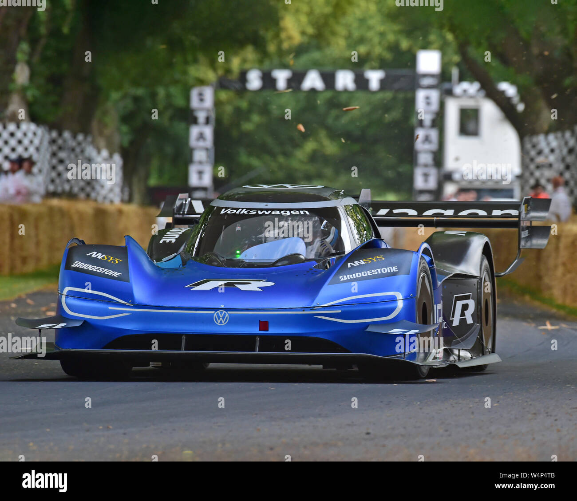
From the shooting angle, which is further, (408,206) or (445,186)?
(445,186)

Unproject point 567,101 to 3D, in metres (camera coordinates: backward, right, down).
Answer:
(-25.33, 5.73, -3.05)

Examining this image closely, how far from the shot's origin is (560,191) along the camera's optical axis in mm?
19953

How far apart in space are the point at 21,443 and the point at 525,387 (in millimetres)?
3664

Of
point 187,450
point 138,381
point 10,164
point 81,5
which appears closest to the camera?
point 187,450

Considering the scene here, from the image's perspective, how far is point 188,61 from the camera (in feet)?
106

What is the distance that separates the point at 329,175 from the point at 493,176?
876 cm

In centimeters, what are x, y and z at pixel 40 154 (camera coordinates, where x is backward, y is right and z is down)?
(-2600, -522, -203)

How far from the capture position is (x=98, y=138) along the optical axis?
3931 cm

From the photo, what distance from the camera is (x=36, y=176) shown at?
25.5 m

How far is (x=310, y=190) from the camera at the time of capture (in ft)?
31.1

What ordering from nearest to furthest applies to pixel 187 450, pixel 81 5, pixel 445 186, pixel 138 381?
pixel 187 450, pixel 138 381, pixel 81 5, pixel 445 186

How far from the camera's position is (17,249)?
806 inches

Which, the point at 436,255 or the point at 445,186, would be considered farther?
the point at 445,186

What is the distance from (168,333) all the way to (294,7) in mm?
31021

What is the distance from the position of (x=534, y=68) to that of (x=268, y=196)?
17661mm

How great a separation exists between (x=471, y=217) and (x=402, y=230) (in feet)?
105

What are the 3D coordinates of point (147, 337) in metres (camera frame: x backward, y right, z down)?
(-7.94, -0.91, 0.56)

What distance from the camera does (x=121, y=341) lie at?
802cm

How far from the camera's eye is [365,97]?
60.9 meters

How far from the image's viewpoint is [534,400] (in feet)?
24.9

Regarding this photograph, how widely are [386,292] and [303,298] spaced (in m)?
0.55

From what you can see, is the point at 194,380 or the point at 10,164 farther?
the point at 10,164
